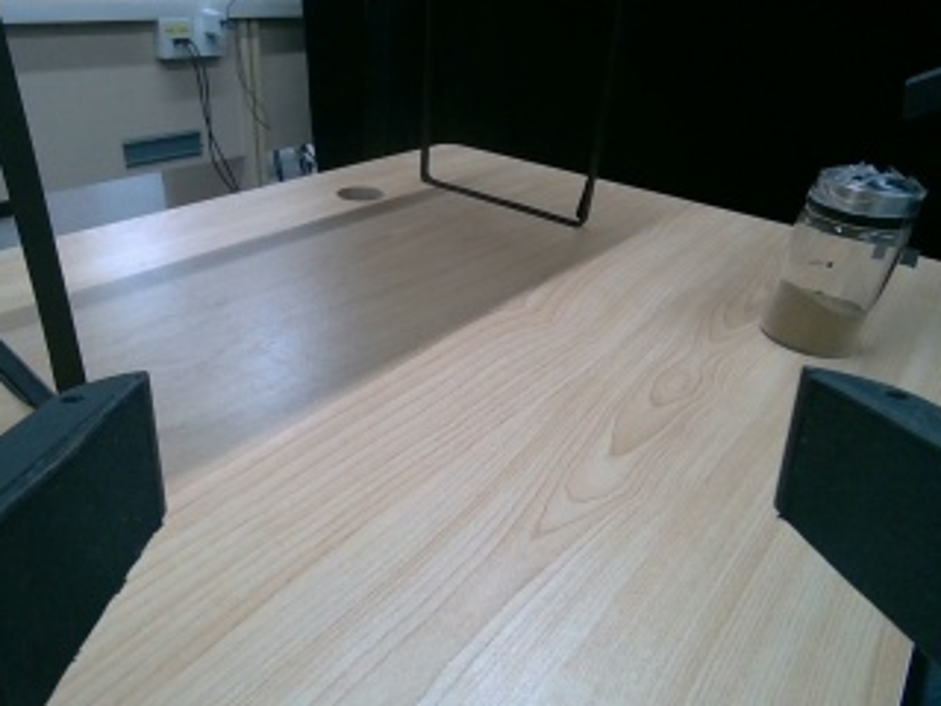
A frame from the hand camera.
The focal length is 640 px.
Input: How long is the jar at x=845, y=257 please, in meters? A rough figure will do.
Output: 0.11 m
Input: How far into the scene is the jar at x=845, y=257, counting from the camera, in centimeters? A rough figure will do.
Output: 37 cm
